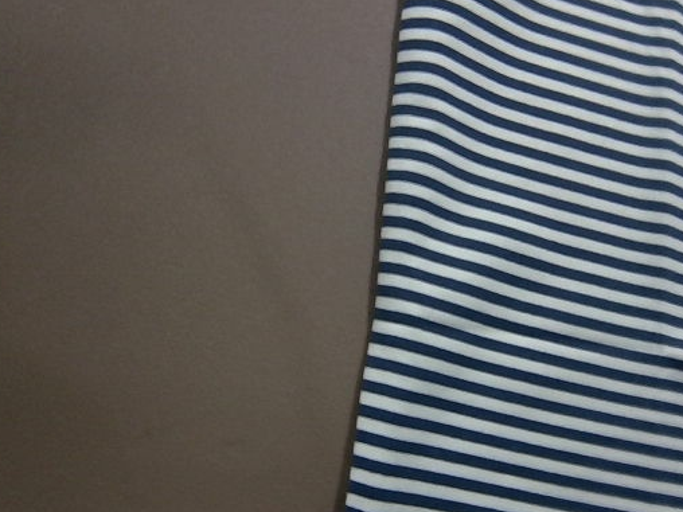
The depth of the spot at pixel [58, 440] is 15 cm.
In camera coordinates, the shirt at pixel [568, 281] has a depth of 18 cm.
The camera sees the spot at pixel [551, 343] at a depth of 17 cm.
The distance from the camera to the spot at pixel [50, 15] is 16 cm.
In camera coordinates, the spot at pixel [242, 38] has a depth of 17 cm.
